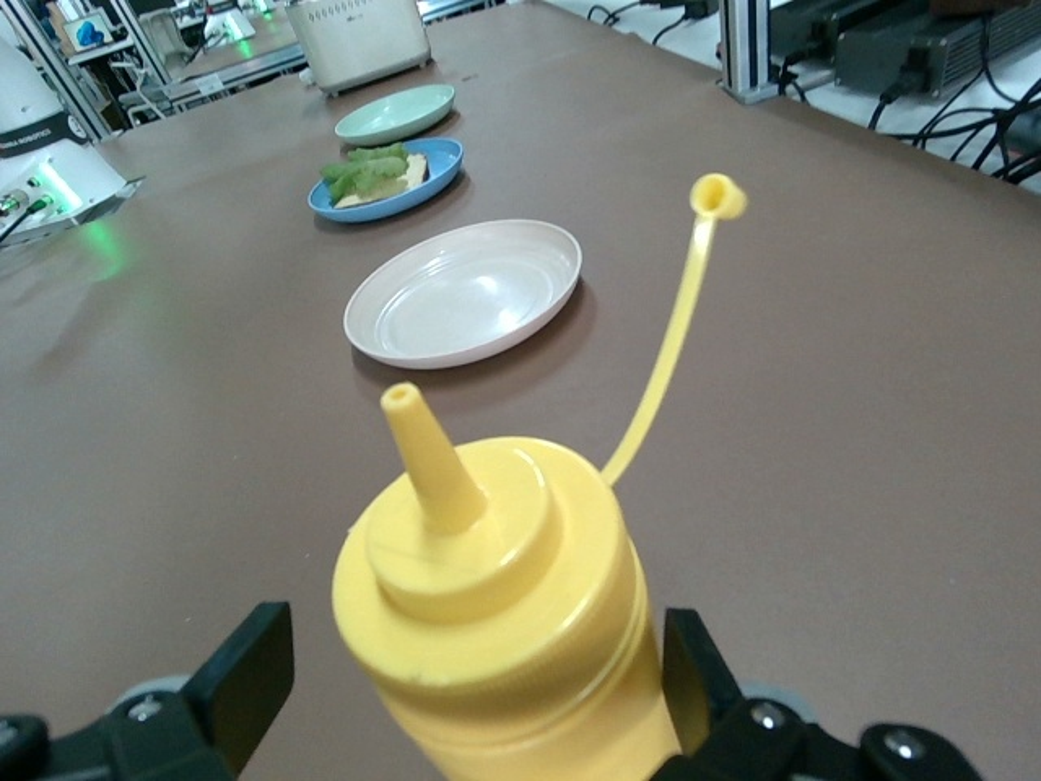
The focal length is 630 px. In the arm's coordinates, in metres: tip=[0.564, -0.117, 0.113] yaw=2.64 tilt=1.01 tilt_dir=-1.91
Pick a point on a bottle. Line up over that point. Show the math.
Bottle: pixel (493, 606)
Going straight down, the gripper lands at: (483, 622)
Offset right in the image ≈ 0.019 m
Offset up in the image ≈ -0.029 m (measured parallel to the ground, though from here the point appears above the landing spot)
Image right, in the arm's axes = (cos(yaw), sin(yaw)) = (cos(2.64), sin(2.64)) = (-0.877, 0.481)
Image up, in the arm's axes = (-sin(yaw), cos(yaw)) = (-0.481, -0.877)
Move = offset right × image right + offset up × image up = 0.019 × (-0.877, 0.481) + (-0.029) × (-0.481, -0.877) = (-0.003, 0.035) m
Target = tip + move = (0.564, -0.117) + (-0.003, 0.035) = (0.561, -0.082) m
Length of the move = √((-0.003)² + 0.035²) = 0.035 m
Lined up already (within 0.02 m)? 0.035 ≥ 0.02, so no
